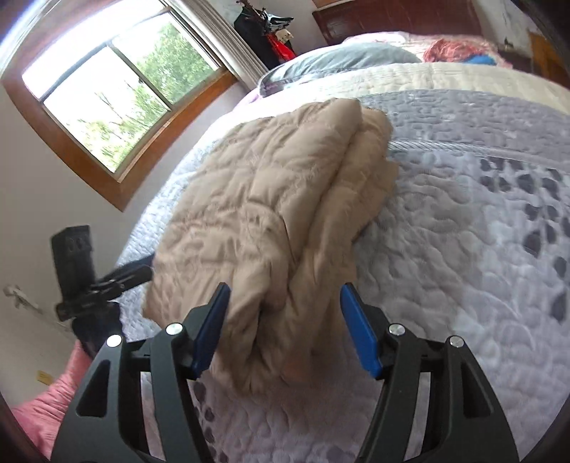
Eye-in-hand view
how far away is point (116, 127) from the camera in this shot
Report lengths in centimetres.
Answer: The camera is 108.7 cm from point (116, 127).
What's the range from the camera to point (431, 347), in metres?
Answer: About 0.067 m from the camera.
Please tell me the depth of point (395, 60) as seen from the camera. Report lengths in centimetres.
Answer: It's about 36.2 cm away.
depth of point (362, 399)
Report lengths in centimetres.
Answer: Its depth is about 11.9 cm.
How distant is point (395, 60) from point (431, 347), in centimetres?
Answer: Roughly 60.1 cm in a straight line.
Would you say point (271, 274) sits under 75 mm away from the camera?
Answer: nope
